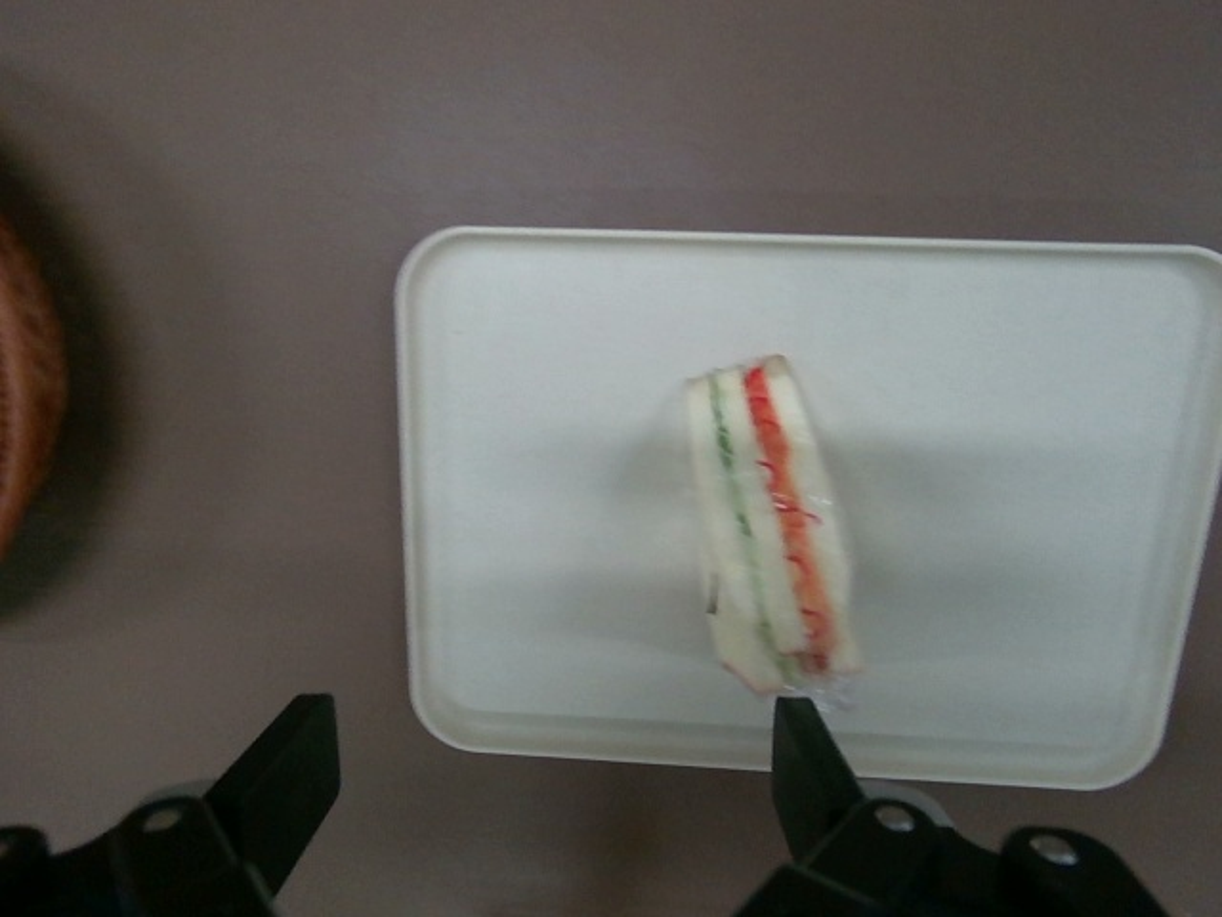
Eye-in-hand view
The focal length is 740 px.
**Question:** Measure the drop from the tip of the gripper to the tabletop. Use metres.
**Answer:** 0.21 metres

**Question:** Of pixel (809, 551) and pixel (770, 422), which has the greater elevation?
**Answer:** pixel (809, 551)

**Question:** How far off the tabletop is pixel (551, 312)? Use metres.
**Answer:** 0.00 metres

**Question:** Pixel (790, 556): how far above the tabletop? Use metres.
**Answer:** 0.06 metres

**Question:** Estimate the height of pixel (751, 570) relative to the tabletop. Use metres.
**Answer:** 0.06 metres

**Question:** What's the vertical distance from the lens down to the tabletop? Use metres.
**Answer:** 0.35 metres

